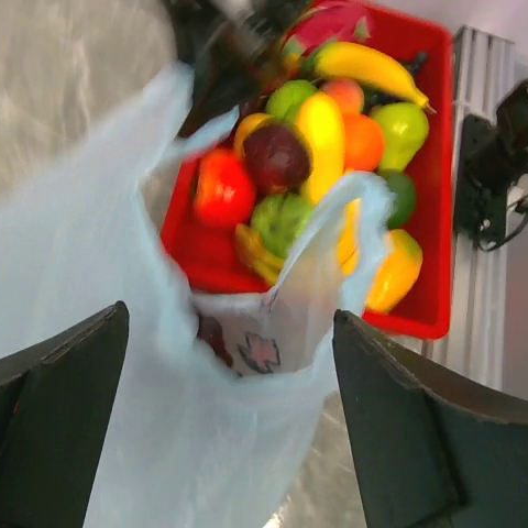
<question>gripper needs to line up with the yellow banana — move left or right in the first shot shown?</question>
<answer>right</answer>
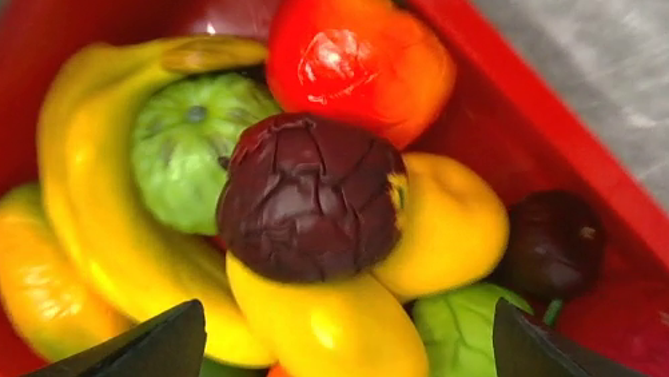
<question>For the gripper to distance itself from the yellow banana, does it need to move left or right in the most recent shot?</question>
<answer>right</answer>
